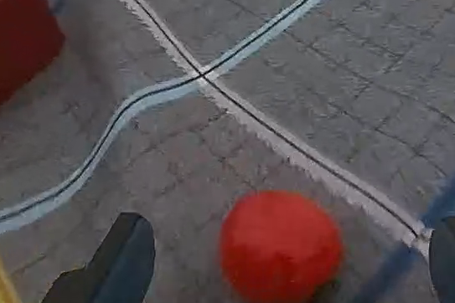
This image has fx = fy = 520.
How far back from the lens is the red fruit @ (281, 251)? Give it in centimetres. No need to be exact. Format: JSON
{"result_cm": 12}
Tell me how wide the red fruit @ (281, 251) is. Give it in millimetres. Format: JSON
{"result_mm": 32}
